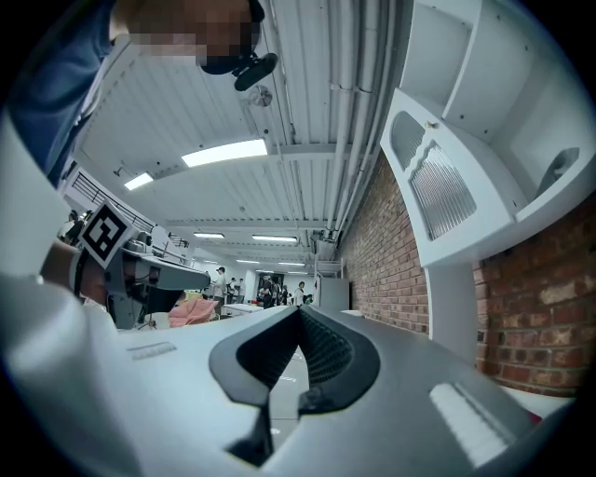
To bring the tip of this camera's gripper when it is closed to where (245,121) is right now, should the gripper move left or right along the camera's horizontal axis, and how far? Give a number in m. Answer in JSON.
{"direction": "left", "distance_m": 0.634}

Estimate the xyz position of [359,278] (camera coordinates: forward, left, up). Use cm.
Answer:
(187.0, -83.8, -60.7)

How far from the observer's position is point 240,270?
438.5cm

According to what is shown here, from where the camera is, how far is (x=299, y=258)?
14.938 feet

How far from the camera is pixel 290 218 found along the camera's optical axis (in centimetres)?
328.9

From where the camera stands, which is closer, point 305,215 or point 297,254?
point 305,215

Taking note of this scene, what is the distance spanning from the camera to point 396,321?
85.7cm

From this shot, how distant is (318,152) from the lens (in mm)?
1467

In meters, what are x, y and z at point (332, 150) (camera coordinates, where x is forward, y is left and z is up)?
(1.456, -0.367, 0.983)

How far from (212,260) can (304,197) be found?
3.866 m

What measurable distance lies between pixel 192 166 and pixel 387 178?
7.511 ft

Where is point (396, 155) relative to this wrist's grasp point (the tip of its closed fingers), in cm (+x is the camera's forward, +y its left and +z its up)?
(37.2, -40.9, 39.3)

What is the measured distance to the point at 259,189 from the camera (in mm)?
2413

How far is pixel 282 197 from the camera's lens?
258.1cm

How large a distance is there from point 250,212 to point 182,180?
1.607 metres

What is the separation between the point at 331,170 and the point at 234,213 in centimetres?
249.3

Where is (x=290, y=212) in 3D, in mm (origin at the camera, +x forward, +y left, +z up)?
(3064, 244, 502)

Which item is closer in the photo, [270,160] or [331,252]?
[270,160]

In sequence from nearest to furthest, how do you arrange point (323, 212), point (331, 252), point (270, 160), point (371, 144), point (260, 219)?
1. point (371, 144)
2. point (270, 160)
3. point (323, 212)
4. point (260, 219)
5. point (331, 252)

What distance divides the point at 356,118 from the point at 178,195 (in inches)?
145.09

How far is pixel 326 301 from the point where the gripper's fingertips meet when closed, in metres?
2.316

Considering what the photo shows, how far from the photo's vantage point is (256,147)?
127.7 cm

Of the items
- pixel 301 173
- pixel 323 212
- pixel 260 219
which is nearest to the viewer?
pixel 301 173

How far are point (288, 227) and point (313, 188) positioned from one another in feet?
4.120

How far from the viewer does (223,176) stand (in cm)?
211.4

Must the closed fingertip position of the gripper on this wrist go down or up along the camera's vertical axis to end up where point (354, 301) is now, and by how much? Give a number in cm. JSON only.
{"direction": "down", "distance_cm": 99.8}

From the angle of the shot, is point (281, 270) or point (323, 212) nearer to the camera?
point (323, 212)
